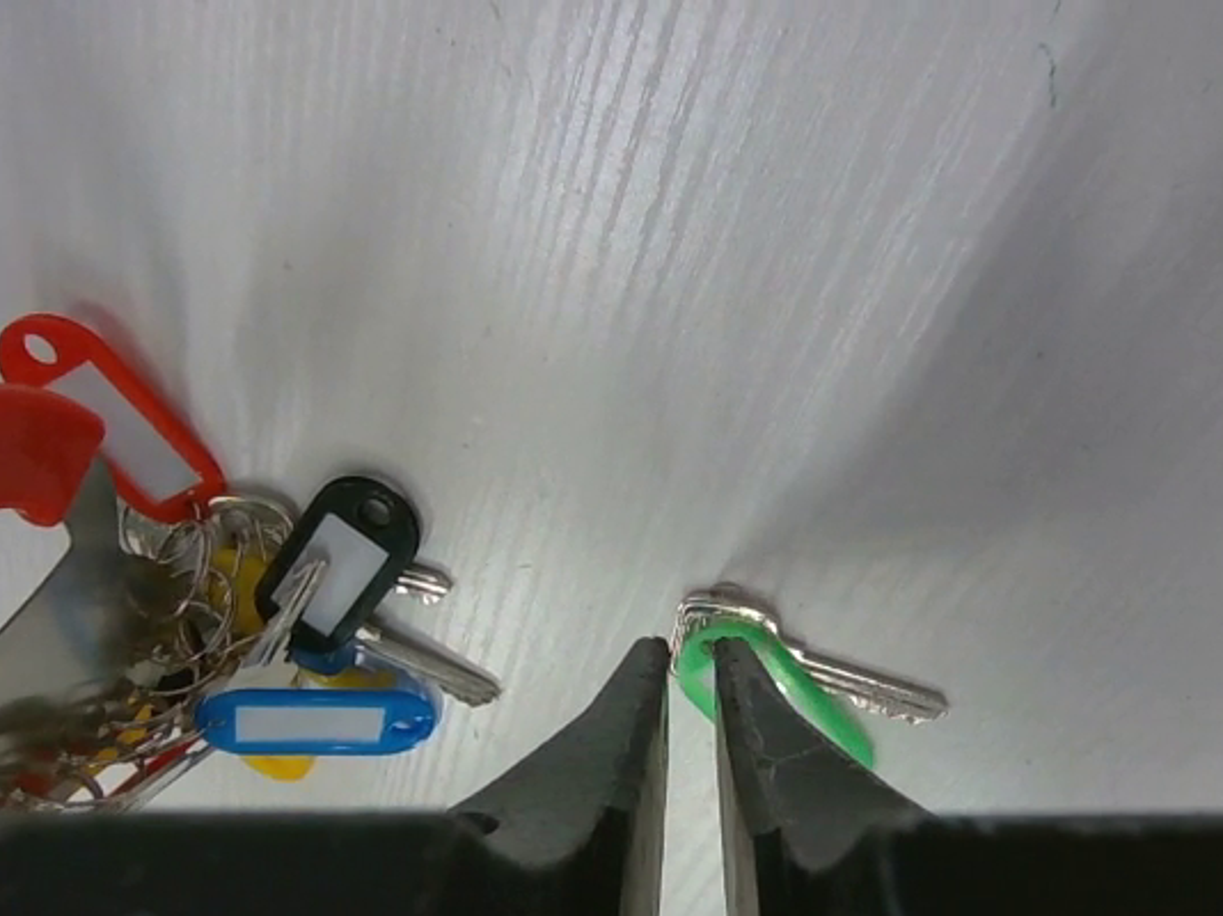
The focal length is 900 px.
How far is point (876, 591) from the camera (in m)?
0.156
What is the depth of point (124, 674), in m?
0.172
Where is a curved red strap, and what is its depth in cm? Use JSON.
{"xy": [33, 440], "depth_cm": 14.0}
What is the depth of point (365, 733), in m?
0.201
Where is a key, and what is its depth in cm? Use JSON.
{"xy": [869, 688], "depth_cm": 16.7}
